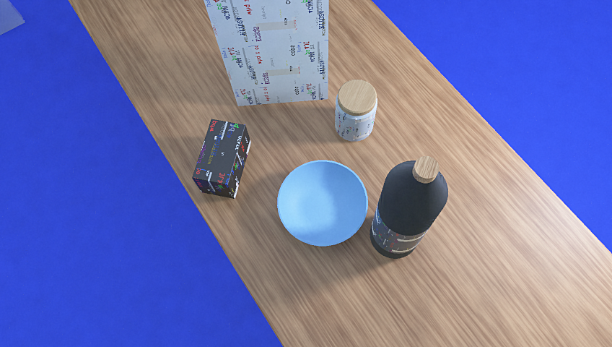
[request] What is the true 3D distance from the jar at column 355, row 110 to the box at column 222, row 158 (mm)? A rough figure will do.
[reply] I get 251 millimetres.
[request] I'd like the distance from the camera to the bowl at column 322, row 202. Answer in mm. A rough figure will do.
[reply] Somewhere near 909 millimetres.
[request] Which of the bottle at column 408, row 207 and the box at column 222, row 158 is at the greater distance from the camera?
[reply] Farther: the box
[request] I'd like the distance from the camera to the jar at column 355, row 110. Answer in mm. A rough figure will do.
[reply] Around 855 millimetres.
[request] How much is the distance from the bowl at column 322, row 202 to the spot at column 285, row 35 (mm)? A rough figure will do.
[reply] Approximately 309 millimetres.
